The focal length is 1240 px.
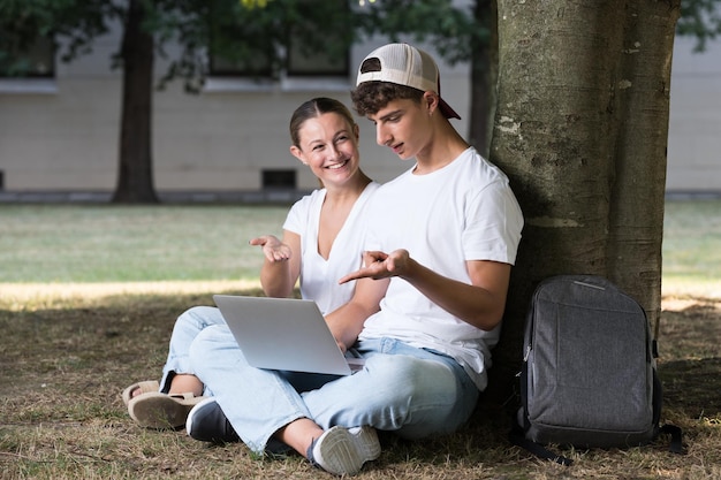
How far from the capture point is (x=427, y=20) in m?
18.7

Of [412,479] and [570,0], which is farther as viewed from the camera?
[570,0]

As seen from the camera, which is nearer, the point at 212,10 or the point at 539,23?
the point at 539,23

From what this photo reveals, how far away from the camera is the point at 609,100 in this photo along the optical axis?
4473 millimetres

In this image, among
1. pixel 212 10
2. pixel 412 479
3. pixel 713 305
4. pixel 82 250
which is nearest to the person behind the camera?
pixel 412 479

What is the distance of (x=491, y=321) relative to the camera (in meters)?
3.87

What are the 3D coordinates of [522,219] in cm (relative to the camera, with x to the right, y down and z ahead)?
(53, -7, 405)

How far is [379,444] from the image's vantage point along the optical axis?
12.6 ft

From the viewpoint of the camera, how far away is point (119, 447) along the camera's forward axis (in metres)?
4.16

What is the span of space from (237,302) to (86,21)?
17418mm

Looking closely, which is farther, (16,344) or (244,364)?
(16,344)

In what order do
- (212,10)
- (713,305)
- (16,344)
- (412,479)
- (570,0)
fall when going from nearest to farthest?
(412,479)
(570,0)
(16,344)
(713,305)
(212,10)

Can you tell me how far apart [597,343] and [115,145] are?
21.9 meters

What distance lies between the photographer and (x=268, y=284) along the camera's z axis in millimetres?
4430

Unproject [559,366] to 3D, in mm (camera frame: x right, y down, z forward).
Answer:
(615, 392, 3828)

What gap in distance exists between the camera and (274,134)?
81.1 feet

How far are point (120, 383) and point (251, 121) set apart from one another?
64.4 feet

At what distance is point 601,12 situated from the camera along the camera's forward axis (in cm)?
439

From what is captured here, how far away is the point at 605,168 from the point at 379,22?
1582 cm

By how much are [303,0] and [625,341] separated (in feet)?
58.2

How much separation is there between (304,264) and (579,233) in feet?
3.30

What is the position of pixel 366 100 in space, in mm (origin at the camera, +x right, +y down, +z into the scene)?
(21, -453, 4023)

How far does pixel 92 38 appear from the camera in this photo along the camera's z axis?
68.6ft
